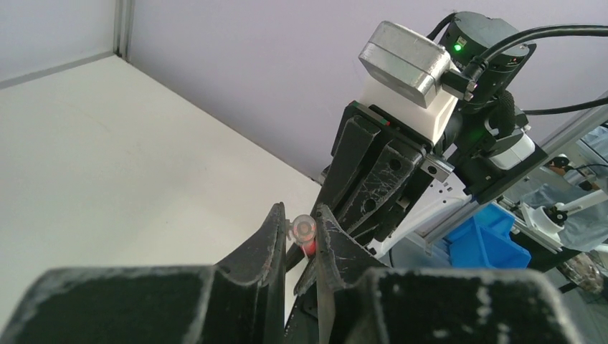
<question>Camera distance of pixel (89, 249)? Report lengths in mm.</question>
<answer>483</answer>
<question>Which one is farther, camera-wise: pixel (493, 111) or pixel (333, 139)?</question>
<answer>pixel (333, 139)</answer>
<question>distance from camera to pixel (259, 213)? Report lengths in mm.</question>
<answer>685</answer>
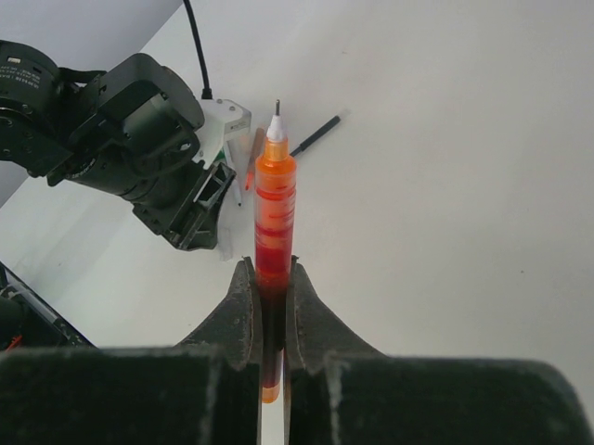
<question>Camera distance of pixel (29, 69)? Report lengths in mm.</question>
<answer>267</answer>
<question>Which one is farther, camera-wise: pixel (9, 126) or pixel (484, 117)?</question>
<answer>pixel (484, 117)</answer>
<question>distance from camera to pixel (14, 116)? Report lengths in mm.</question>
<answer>251</answer>
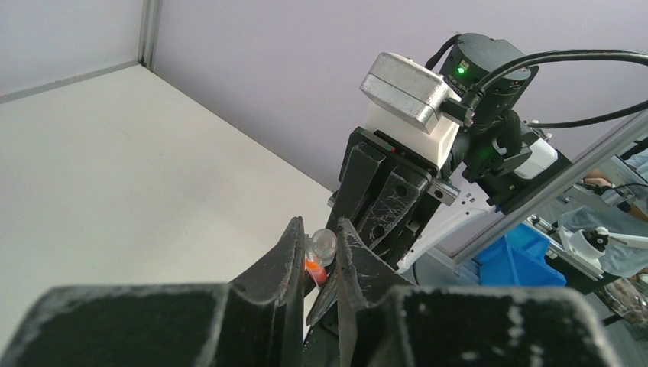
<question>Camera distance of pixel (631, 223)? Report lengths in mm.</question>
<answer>1072</answer>
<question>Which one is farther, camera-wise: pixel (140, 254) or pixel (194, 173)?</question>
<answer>pixel (194, 173)</answer>
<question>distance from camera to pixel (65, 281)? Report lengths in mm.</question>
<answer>466</answer>
